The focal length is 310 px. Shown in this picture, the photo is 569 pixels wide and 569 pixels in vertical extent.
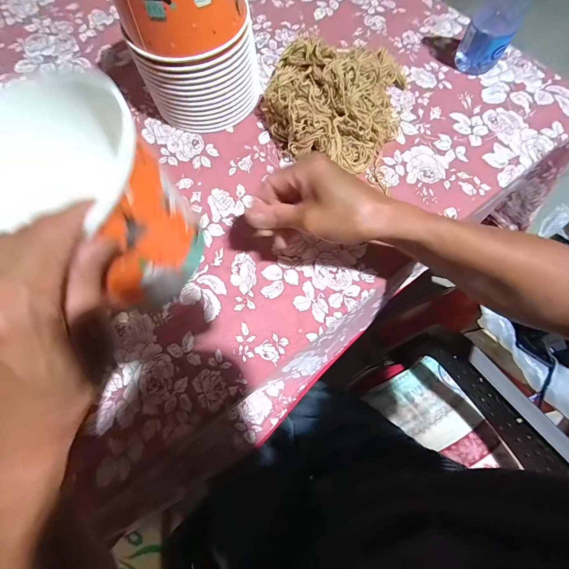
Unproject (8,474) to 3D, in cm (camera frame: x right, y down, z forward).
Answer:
(-13.6, 9.4, 15.1)

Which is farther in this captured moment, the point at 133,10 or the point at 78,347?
the point at 133,10

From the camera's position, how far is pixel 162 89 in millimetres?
421

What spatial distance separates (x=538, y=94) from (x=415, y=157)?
230mm

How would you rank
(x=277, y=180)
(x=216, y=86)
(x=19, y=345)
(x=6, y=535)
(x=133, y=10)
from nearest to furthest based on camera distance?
(x=19, y=345) → (x=6, y=535) → (x=277, y=180) → (x=133, y=10) → (x=216, y=86)

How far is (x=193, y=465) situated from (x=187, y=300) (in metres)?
0.237

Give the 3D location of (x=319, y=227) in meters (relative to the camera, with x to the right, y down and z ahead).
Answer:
(0.032, -0.052, 0.277)

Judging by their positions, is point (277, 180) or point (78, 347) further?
point (277, 180)

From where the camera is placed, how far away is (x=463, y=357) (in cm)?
48.2

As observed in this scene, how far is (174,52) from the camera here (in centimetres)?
36.1

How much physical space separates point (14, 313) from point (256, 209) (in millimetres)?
211

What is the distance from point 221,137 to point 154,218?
0.991ft

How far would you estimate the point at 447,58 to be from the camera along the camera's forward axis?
1.644ft

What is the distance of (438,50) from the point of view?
510 millimetres

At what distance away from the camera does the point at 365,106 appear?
1.335 feet

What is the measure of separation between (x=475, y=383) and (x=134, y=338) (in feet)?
1.668

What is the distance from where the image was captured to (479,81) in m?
0.482

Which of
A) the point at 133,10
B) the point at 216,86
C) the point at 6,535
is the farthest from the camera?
the point at 216,86

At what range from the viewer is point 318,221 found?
275 mm

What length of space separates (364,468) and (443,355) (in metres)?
0.225

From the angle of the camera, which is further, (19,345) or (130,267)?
(130,267)

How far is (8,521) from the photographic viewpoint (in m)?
0.159

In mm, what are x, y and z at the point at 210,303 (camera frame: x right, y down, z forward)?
(-92, 23, 381)
